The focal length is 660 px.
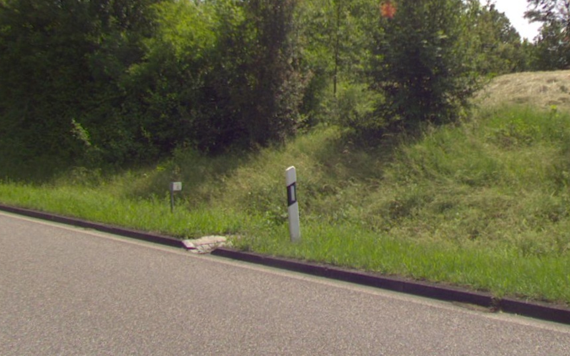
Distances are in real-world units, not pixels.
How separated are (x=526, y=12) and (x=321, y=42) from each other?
20.2 meters

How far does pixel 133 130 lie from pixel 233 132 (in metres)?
2.80

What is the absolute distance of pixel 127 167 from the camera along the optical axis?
1799 centimetres

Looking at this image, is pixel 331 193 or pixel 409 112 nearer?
pixel 331 193

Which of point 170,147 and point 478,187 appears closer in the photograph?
point 478,187

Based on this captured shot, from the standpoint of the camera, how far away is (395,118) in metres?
13.4

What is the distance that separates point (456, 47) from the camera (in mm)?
12153

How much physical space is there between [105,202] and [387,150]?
16.6ft

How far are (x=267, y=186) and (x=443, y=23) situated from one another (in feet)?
16.8

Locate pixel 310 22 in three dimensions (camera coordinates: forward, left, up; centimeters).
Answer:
(1712, -68, 398)

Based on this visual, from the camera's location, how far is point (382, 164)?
11145 mm

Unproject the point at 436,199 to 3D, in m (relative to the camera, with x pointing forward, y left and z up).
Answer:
(9.72, -2.27, -0.32)

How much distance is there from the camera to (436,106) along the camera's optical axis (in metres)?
13.0

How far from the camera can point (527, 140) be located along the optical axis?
35.8 ft

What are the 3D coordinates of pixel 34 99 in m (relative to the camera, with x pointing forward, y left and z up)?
(24.69, 9.00, 2.83)

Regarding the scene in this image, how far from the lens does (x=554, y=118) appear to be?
443 inches

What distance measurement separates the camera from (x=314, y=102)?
17.3 meters

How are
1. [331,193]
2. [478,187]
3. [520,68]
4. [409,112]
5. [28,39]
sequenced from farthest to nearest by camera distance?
[28,39]
[520,68]
[409,112]
[331,193]
[478,187]

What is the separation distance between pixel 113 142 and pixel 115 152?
42cm

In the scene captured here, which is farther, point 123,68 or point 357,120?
point 123,68

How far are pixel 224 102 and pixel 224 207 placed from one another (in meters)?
5.84

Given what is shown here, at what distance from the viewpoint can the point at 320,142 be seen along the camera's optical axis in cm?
1402

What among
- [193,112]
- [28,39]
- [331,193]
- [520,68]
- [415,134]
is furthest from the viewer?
[28,39]
